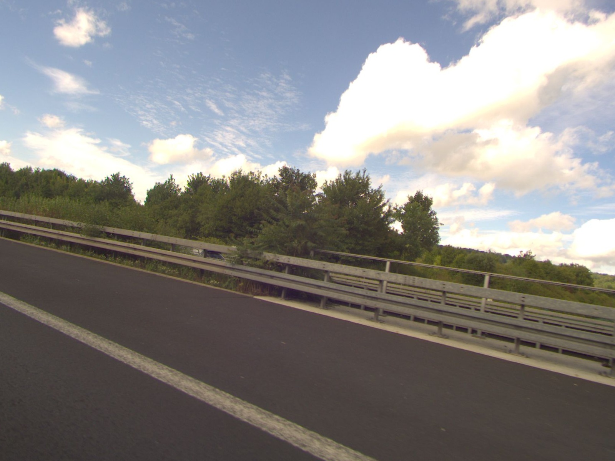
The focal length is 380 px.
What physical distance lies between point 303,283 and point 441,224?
33862 mm

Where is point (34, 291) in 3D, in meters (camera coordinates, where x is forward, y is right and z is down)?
(6.51, -4.86, 1.04)

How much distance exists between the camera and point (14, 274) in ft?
25.8

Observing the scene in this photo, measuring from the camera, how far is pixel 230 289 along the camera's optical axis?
9852 mm

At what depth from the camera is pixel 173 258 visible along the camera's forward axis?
1095cm

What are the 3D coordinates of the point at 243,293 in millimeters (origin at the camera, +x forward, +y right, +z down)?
(9447, -1617, 1528)

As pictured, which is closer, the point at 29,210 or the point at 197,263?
the point at 197,263

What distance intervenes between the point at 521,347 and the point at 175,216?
37634 millimetres

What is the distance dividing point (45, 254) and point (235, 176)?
107 ft

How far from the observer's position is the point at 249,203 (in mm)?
37415

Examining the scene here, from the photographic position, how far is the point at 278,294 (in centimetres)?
987

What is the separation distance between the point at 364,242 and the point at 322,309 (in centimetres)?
2233

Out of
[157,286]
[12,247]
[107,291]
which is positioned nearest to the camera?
[107,291]

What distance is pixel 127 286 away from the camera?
8.36 metres

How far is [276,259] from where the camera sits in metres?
9.58

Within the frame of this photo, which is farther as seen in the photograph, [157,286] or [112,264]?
[112,264]

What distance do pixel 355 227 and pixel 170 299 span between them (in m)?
28.0

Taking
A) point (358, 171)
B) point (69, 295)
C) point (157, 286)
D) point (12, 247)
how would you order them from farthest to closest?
point (358, 171), point (12, 247), point (157, 286), point (69, 295)

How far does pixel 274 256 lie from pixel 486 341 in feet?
16.5

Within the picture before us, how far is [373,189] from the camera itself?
105ft

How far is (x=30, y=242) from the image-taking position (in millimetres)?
14639

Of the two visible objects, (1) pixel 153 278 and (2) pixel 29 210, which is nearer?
(1) pixel 153 278

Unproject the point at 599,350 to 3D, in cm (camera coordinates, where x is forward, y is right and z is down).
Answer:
(605, 451, 179)
